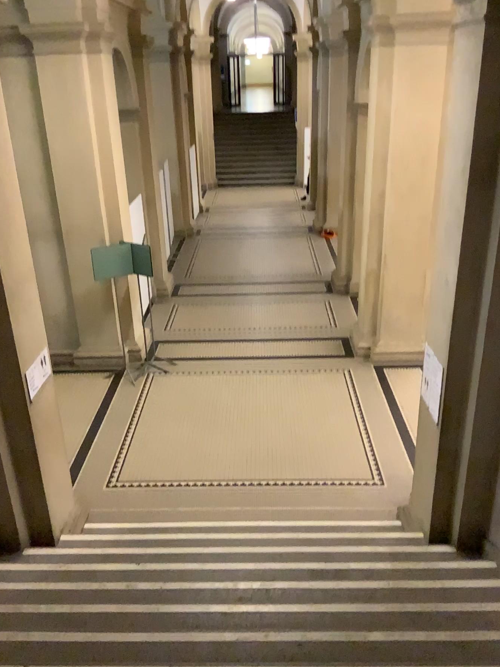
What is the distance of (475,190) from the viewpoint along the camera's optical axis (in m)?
3.53

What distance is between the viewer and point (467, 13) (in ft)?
10.9

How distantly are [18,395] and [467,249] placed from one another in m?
3.16

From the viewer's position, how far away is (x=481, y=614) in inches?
127

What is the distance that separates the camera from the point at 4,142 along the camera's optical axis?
376 cm

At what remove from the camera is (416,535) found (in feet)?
15.3

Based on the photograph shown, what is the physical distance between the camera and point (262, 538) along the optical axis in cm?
470

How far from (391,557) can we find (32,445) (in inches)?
106

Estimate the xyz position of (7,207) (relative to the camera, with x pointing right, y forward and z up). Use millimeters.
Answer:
(-1566, 3824, 815)

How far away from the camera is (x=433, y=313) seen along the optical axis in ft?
14.2

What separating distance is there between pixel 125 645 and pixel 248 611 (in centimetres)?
72

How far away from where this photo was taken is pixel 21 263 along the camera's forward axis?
13.3ft

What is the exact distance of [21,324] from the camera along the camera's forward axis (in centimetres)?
418

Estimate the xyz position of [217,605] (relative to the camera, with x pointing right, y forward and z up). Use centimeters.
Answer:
(-18, 345, -155)

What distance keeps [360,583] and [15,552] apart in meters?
2.49

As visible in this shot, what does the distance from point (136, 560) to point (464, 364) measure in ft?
8.60

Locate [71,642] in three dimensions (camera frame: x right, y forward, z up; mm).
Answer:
(-878, 2971, -1520)

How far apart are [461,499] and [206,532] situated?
200cm
